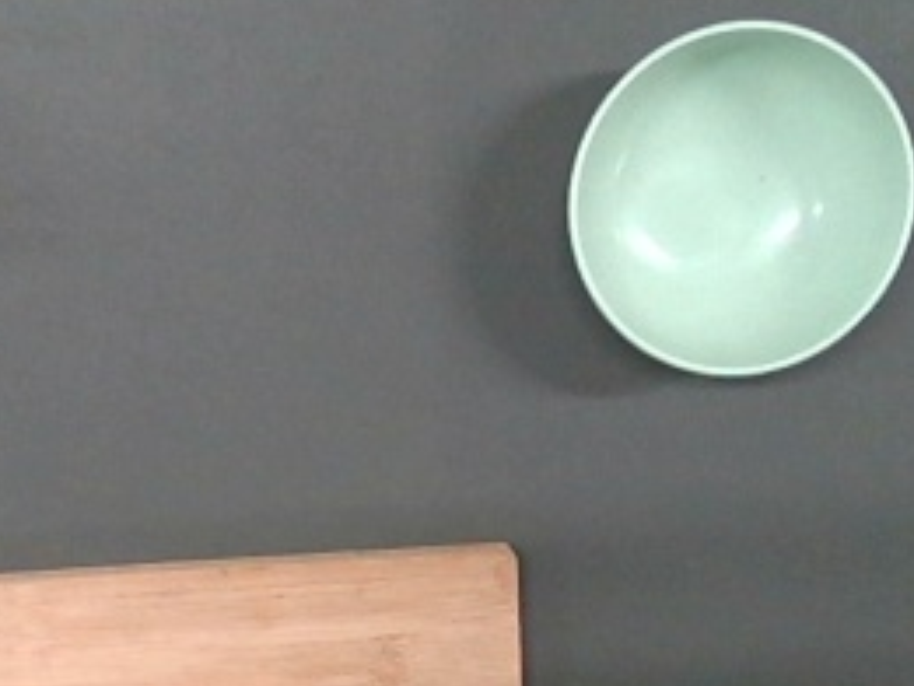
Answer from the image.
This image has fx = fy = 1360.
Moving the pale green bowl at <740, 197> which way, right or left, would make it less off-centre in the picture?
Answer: Left
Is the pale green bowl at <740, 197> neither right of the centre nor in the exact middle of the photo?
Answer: No
